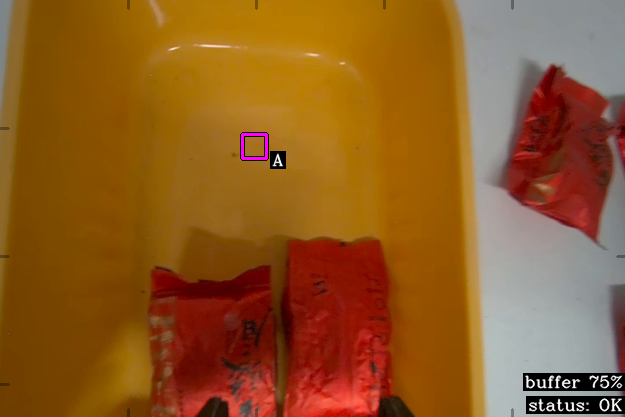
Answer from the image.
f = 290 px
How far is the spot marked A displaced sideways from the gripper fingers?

Roughly 29 mm to the left.

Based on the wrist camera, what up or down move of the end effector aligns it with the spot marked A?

Offset is 59 mm up.

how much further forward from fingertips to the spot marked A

Around 110 mm forward.

